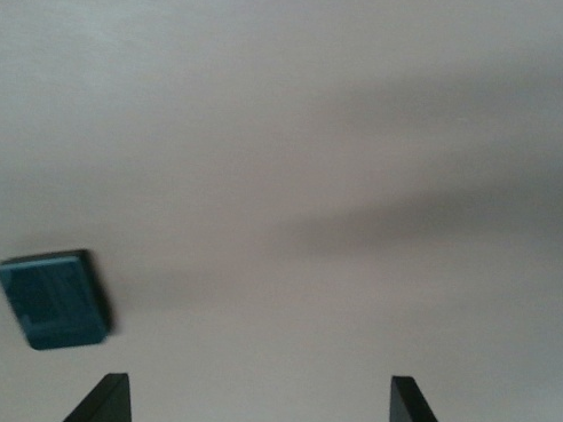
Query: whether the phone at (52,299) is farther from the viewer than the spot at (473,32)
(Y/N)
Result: Y
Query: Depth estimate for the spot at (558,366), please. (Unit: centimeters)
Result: It's roughly 37.8 cm from the lens.
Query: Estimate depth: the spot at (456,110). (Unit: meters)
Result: Its depth is about 0.309 m.
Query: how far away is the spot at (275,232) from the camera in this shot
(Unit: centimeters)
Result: About 35.0 cm from the camera.
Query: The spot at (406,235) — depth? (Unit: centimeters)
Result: It's about 34.4 cm away.
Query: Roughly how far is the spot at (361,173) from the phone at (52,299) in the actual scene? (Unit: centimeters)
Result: My estimate is 27.0 cm.
